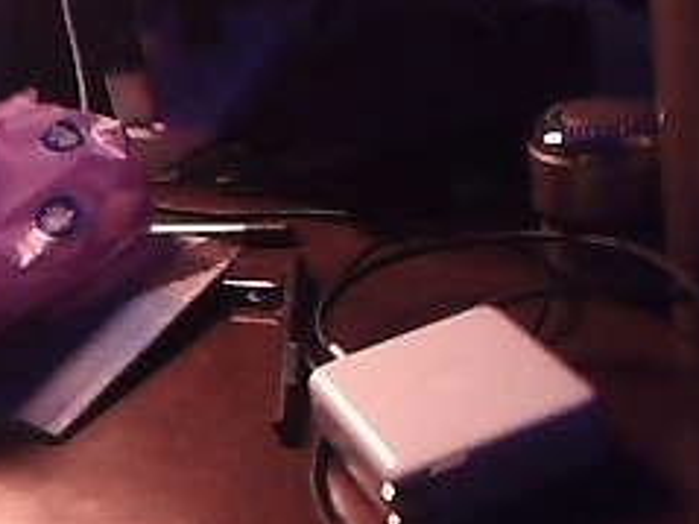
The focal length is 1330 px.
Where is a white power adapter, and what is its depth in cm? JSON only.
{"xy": [454, 417], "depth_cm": 44.7}
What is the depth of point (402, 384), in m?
0.470
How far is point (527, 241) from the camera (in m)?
0.595
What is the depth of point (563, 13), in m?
0.649
